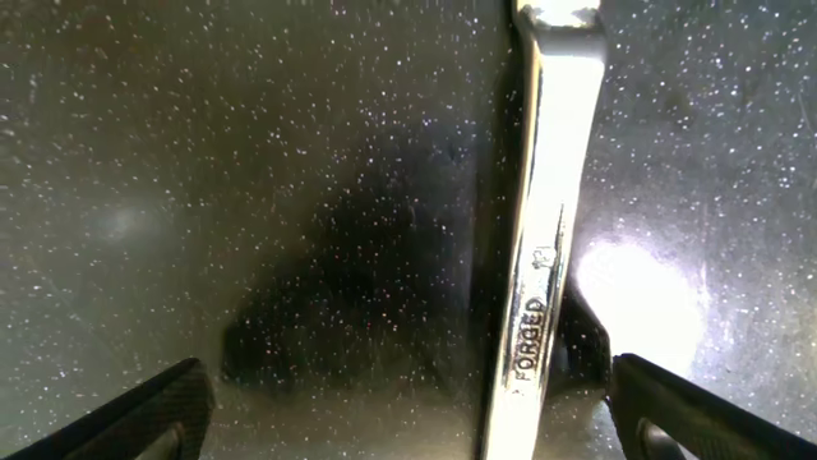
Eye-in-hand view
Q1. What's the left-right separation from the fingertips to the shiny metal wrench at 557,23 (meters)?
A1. Close to 0.03 m right.

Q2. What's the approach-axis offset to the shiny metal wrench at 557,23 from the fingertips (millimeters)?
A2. Still 29 mm.

